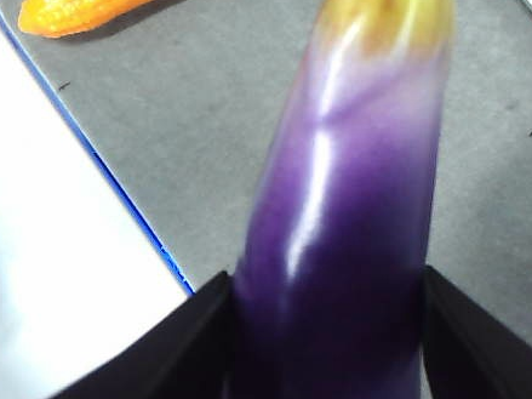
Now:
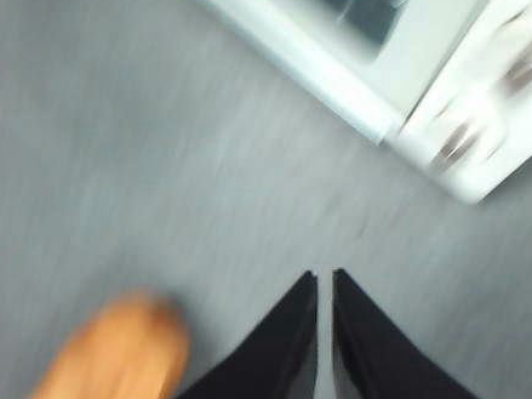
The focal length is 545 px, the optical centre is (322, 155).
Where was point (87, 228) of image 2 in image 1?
hidden
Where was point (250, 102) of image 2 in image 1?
out of view
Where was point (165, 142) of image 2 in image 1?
hidden
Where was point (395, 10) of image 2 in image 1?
out of view
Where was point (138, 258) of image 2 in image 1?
hidden
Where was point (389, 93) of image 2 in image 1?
out of view
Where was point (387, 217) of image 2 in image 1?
out of view
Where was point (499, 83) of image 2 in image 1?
out of view
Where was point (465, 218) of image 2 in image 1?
out of view
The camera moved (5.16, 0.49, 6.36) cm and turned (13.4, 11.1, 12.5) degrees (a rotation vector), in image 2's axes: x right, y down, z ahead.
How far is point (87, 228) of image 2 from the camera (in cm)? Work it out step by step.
In image 1: hidden, so can't triangulate
Depth by eye ≈ 32.0 cm
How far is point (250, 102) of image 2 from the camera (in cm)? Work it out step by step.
In image 1: out of view, so can't triangulate
Depth by eye ≈ 37.4 cm
